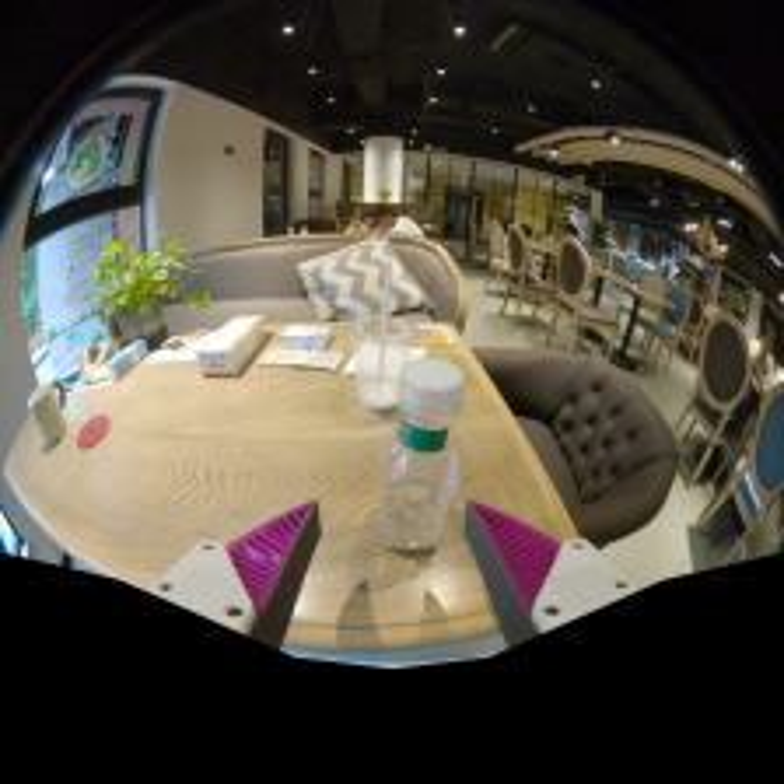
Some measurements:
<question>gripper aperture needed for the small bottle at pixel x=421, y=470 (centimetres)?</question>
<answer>4.9 centimetres</answer>
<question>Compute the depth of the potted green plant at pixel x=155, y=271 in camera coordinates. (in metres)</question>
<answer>0.500 metres</answer>
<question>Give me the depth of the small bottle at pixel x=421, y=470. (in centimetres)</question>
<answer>19.7 centimetres</answer>
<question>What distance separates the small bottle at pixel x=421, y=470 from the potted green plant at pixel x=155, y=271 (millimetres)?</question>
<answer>722 millimetres</answer>
